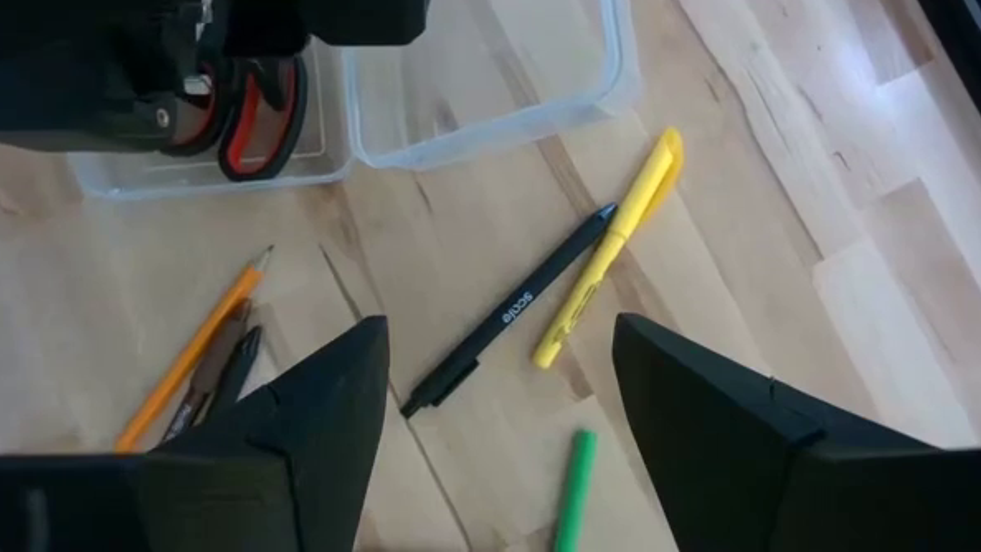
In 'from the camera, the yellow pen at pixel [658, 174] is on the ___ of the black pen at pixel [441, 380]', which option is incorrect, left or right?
left
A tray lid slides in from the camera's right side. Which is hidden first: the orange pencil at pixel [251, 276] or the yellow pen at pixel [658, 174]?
the yellow pen
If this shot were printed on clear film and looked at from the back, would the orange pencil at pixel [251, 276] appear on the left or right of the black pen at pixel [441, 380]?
right
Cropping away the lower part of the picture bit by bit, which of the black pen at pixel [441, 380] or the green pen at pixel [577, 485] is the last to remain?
the black pen
